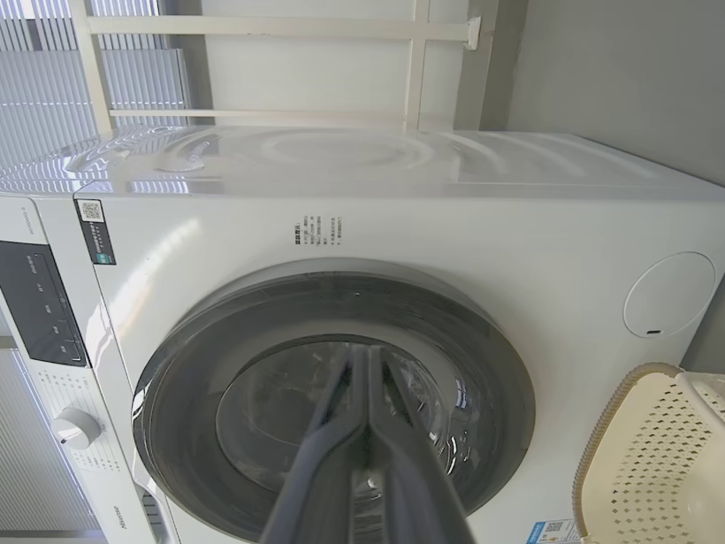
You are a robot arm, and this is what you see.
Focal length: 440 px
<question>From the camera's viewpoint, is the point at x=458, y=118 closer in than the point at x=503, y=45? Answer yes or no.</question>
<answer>no</answer>
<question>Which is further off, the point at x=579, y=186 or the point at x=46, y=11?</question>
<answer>the point at x=46, y=11</answer>
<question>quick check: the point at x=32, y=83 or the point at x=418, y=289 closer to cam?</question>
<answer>the point at x=418, y=289</answer>
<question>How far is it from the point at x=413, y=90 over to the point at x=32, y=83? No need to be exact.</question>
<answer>96 cm</answer>
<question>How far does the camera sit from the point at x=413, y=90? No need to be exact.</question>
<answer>106 cm</answer>
